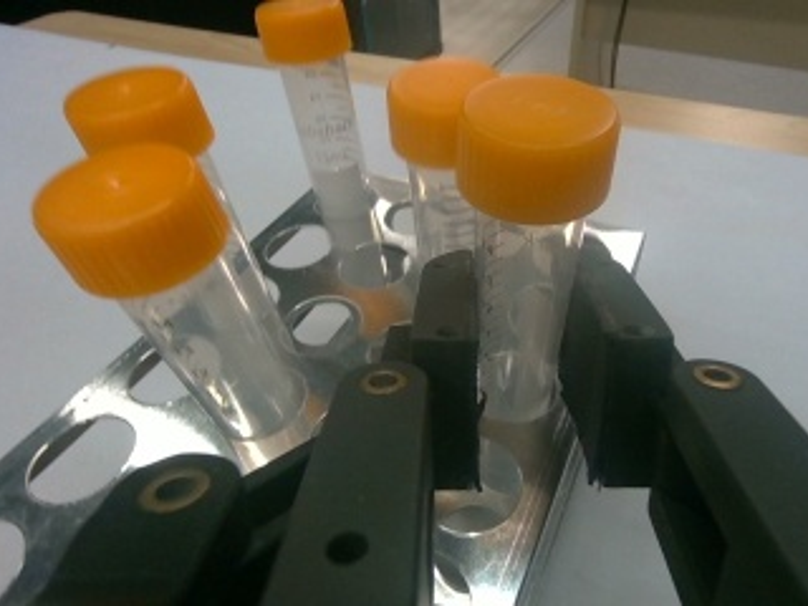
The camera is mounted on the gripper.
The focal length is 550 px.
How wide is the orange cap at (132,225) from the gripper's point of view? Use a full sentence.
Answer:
Width-wise, the orange cap at (132,225) comes in at 2.0 centimetres.
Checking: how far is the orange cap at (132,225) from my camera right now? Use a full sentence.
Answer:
The z-distance from the camera to the orange cap at (132,225) is 6.7 centimetres.
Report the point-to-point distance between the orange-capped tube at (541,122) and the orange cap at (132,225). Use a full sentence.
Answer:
distance from the orange-capped tube at (541,122) to the orange cap at (132,225) is roughly 5.1 centimetres
